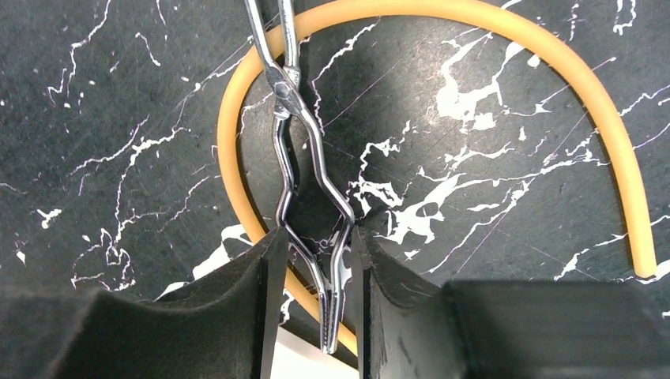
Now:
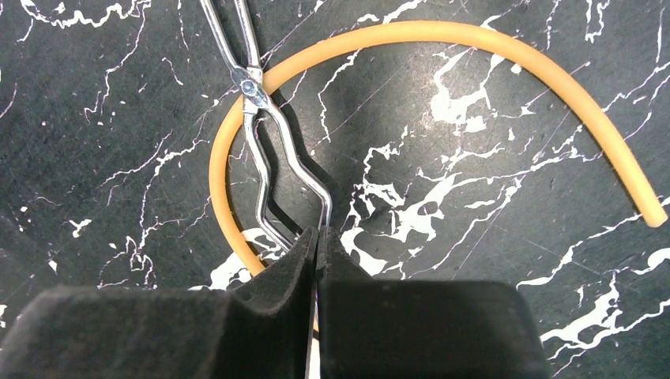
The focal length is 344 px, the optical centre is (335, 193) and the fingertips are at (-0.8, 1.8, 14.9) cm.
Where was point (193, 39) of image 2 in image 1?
[170, 13]
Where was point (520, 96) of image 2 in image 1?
[535, 92]
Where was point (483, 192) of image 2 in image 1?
[487, 194]
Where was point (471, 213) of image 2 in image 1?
[473, 216]
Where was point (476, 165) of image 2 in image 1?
[482, 166]
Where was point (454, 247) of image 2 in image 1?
[453, 251]
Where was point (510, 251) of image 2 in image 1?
[511, 256]
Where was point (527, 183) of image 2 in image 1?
[535, 187]
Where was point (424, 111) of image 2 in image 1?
[429, 105]
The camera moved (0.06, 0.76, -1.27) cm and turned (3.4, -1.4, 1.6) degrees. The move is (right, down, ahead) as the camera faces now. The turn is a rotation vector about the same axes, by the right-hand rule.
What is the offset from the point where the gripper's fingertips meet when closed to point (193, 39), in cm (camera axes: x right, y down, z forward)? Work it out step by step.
In image 1: (170, 13)
Lens distortion: small
Corrected for the turn = (170, 13) rotated by (-3.4, 1.4, -1.6) degrees = (180, 44)
Parallax in x = 180 - 193 = -13 px
Pixels from centre = 180 - 335 = -155 px
Depth = (focal length × move right - pixels from centre × move ahead) / parallax = (344 × 0.06 - (-155) × (-1.27)) / (-13) = (20.64 - 196.85) / (-13) = -176.21 / (-13) = 13.6 cm
Right of the camera = (x - centre x) × depth / focal length = (193 - 335) × 13.6 / 344 = -5.6 cm
Down from the camera = (y - centre y) × depth / focal length = (39 - 193) × 13.6 / 344 = -6.1 cm
From the fingertips = (right, down, depth) - fingertips = (-5.6, -6.1, 13.6) - (-0.8, 1.8, 14.9) = (-4.8, -7.9, -1.3) cm
If I closed now, would that point be between the fingertips? no
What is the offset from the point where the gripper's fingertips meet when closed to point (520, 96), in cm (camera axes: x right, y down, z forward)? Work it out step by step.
In image 1: (535, 92)
Lens distortion: small
Corrected for the turn = (535, 92) rotated by (-3.4, 1.4, -1.6) degrees = (540, 107)
Parallax in x = 540 - 520 = 20 px
Pixels from centre = 540 - 335 = 205 px
Depth = (focal length × move right - pixels from centre × move ahead) / parallax = (344 × 0.06 - 205 × (-1.27)) / 20 = (20.64 - (-260.35)) / 20 = 280.99 / 20 = 14.0 cm
Right of the camera = (x - centre x) × depth / focal length = (520 - 335) × 14.0 / 344 = 7.5 cm
Down from the camera = (y - centre y) × depth / focal length = (96 - 193) × 14.0 / 344 = -3.9 cm
From the fingertips = (right, down, depth) - fingertips = (7.5, -3.9, 14.0) - (-0.8, 1.8, 14.9) = (8.3, -5.7, -0.9) cm
If I closed now, would that point be between the fingertips? no
